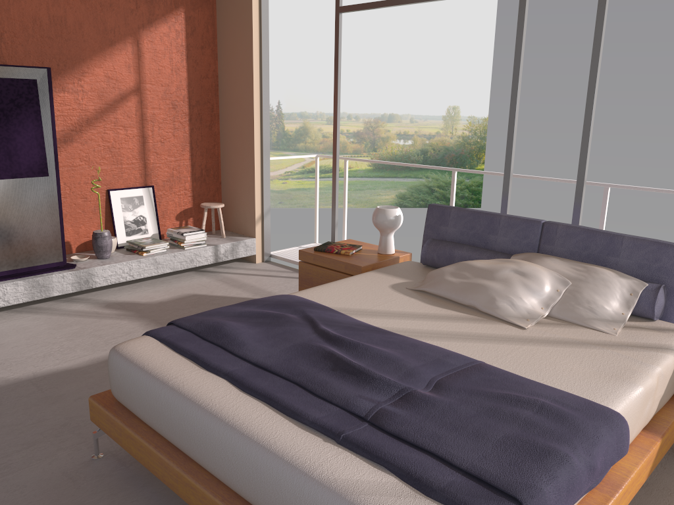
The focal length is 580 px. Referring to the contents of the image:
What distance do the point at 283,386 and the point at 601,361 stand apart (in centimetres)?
136

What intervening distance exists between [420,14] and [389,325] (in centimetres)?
2132

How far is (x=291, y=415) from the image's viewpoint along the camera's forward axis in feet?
6.53

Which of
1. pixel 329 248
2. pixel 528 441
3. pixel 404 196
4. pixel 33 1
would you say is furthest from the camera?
pixel 404 196

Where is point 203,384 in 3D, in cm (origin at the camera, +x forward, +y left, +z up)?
(222, 51, -50)

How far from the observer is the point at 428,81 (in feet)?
73.8

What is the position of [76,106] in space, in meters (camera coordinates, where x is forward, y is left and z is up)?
(5.05, 2.26, 1.27)

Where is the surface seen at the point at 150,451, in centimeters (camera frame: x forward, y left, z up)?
(227, 73, -78)

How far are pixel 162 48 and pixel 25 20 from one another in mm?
1199

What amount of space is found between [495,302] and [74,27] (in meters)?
4.18

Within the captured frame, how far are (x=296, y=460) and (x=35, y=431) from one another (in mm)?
1817

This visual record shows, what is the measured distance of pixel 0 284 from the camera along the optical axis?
4.34 metres

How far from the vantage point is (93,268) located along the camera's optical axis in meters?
4.83

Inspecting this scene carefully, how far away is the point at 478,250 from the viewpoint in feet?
12.0

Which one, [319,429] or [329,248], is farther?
[329,248]

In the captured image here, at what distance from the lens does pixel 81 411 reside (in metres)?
3.11

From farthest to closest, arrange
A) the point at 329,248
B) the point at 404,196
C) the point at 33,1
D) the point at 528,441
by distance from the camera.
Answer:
the point at 404,196 → the point at 33,1 → the point at 329,248 → the point at 528,441

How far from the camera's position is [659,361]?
8.25 feet

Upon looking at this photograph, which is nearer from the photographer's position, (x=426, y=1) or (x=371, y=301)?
(x=371, y=301)

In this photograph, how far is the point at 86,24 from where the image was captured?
499 centimetres

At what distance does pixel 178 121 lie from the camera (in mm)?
5782

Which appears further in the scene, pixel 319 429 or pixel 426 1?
pixel 426 1

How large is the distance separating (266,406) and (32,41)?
411cm
